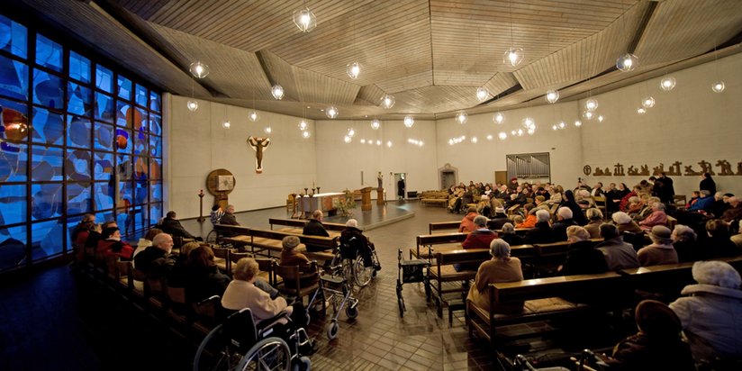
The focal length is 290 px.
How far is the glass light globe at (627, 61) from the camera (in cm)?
436.7
